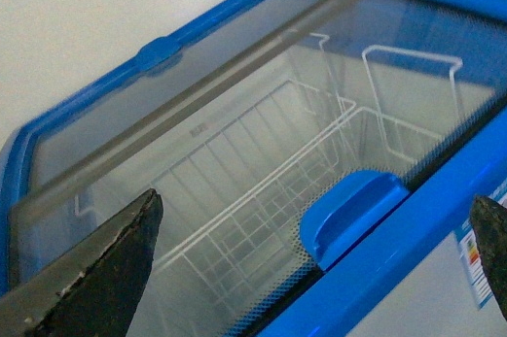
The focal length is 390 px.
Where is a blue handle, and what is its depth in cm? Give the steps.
Location: (353, 211)
Edges: (306, 250), (388, 173)
Span in the image = sqrt((388 - 306)^2 + (250 - 173)^2) = 112 px
True span ≈ 7.4 cm
Depth = focal length * true span / span in the image = 390 * 7.4 / 112 = 25.8 cm
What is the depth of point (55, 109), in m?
0.61
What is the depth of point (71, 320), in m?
0.06
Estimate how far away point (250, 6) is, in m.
0.67
